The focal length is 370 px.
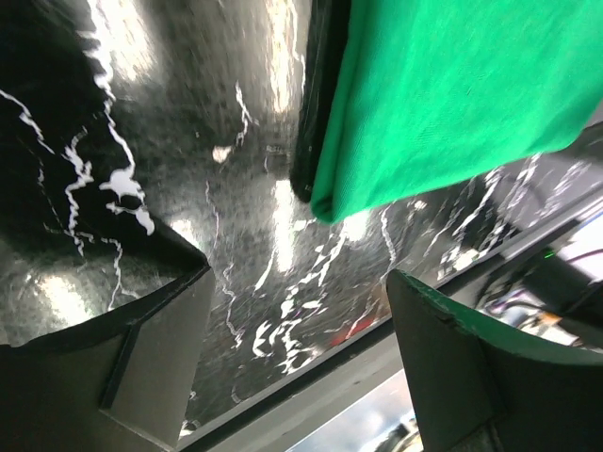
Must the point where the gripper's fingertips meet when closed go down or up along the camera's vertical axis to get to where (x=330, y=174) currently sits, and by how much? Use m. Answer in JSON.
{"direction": "up", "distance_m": 0.041}

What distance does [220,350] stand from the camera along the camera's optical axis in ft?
0.640

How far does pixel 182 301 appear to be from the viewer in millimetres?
116

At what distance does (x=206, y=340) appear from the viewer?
0.595ft

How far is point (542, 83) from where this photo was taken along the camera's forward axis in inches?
6.93

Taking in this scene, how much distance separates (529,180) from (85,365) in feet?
1.090

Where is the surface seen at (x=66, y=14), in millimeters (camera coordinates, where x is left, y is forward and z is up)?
(50, 78, 46)

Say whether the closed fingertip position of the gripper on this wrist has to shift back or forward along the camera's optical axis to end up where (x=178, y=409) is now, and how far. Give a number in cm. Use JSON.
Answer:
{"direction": "back", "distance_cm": 3.5}

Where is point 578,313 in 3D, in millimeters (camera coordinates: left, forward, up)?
(-307, 403, -93)

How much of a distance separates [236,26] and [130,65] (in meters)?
0.030

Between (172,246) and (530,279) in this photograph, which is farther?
(530,279)

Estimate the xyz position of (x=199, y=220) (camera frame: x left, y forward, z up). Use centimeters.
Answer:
(3.7, 13.3, 0.3)

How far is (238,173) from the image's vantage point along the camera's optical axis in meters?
0.129

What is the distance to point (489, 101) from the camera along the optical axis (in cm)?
16.4

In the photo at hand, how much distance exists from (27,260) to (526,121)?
0.222 meters

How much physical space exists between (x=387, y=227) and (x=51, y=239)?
164 millimetres

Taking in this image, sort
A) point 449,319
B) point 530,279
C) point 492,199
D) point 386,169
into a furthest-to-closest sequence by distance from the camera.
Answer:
point 530,279 → point 492,199 → point 386,169 → point 449,319

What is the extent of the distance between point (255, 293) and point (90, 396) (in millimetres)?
115

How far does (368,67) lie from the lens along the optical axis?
11.2 centimetres

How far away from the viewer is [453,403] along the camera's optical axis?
86mm

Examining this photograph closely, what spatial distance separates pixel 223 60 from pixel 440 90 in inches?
3.48

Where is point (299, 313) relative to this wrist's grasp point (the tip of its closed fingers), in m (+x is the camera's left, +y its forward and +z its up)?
(0.000, 0.069, -0.030)

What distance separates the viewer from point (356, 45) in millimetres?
113

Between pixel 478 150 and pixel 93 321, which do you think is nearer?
pixel 93 321

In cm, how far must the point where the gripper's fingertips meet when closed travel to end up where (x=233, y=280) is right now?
3.3

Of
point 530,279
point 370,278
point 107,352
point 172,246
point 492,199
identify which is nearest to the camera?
point 107,352

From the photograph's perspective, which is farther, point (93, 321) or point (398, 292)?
point (398, 292)
